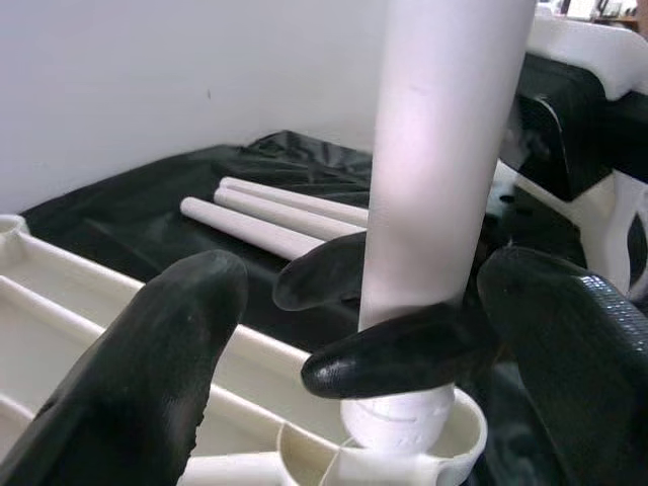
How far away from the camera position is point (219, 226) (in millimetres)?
554

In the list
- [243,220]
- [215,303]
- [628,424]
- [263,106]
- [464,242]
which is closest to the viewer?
[628,424]

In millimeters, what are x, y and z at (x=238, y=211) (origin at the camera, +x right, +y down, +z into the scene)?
(-133, -44, 610)

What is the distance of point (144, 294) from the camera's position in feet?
0.24

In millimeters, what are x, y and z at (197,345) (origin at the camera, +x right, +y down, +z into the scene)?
(-23, 19, 72)

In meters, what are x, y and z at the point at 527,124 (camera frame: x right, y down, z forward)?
(0.054, -0.031, 0.110)

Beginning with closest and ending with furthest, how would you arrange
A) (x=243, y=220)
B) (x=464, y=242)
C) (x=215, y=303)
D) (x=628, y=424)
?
(x=628, y=424) → (x=215, y=303) → (x=464, y=242) → (x=243, y=220)

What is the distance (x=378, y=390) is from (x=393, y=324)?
0.02 metres

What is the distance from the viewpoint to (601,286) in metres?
0.07

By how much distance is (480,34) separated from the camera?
3.36 inches

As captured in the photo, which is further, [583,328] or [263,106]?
[263,106]

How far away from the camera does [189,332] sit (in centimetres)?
7.0

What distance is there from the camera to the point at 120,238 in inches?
20.86

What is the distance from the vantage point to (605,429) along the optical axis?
6.2 cm

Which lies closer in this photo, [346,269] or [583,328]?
[583,328]

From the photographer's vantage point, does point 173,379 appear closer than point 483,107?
Yes

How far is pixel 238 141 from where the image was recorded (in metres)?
0.82

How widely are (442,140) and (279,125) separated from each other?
2.621ft

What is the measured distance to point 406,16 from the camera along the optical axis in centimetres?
8.9

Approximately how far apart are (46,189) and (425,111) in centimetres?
61.1

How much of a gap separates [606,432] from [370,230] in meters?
0.08

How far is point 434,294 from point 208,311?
72 millimetres
